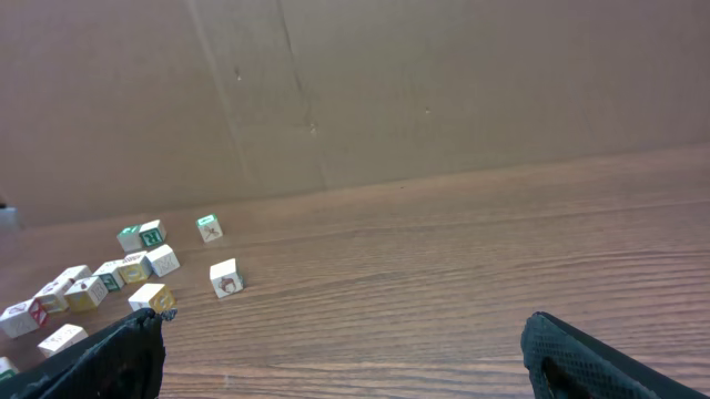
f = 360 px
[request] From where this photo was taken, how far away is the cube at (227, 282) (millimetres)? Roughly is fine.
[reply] 421 mm
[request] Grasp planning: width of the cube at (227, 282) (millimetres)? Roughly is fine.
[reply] 32 mm
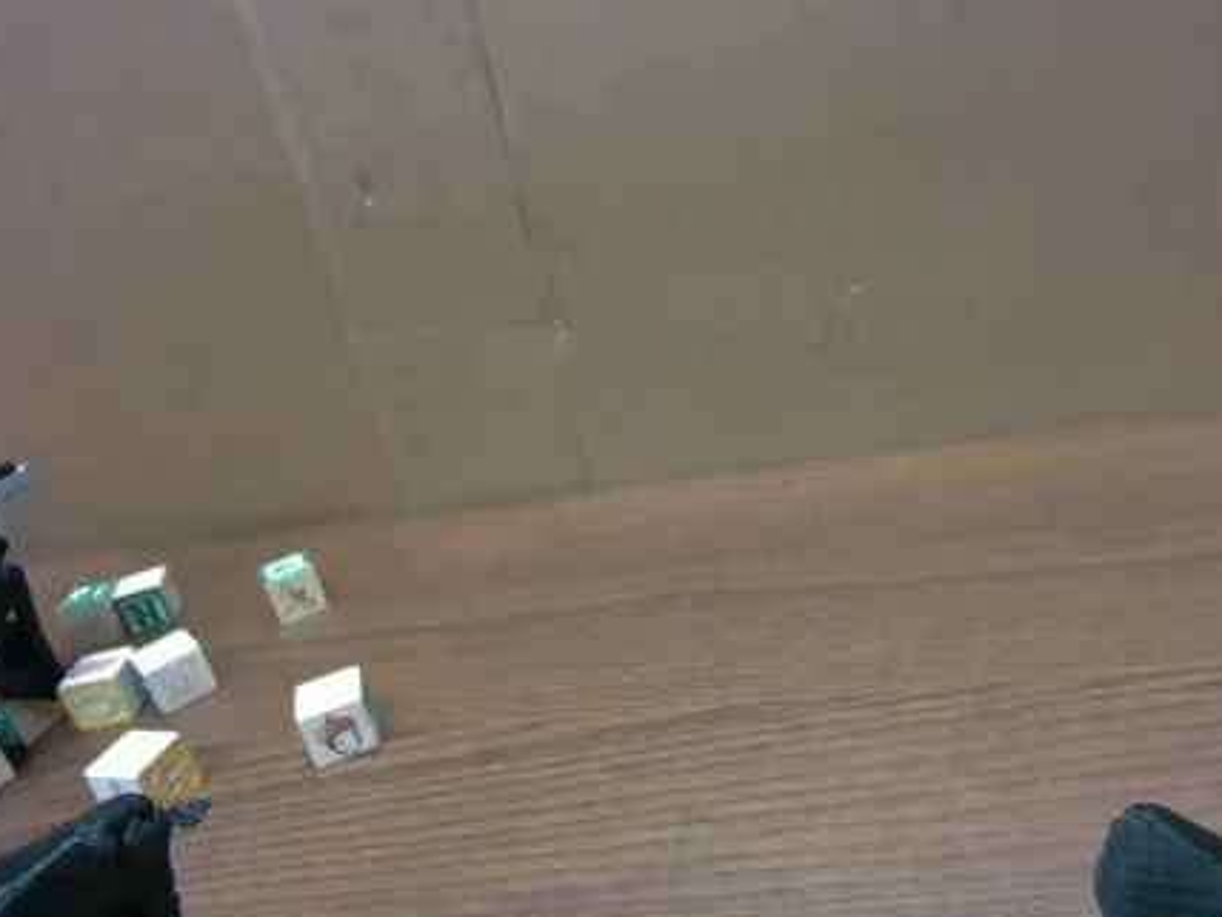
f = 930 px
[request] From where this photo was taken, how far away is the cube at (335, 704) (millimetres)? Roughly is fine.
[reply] 418 mm
